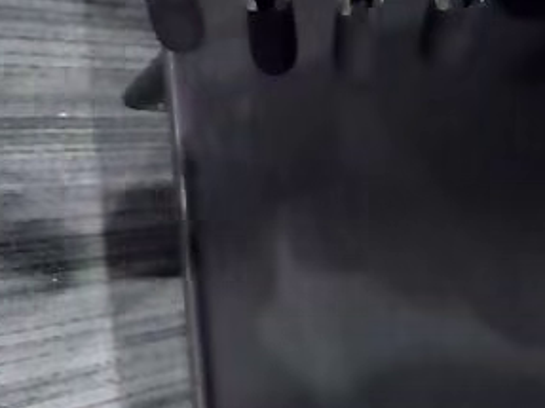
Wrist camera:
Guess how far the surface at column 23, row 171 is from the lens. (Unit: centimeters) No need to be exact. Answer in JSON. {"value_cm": 59}
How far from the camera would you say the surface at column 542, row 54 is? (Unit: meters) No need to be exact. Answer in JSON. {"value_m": 0.15}
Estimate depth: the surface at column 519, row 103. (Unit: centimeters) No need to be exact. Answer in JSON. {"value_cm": 16}
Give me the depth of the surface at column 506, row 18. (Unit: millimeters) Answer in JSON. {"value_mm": 161}
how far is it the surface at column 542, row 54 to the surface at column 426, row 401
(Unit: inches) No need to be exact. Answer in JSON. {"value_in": 5}
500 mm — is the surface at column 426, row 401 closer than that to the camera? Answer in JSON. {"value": true}
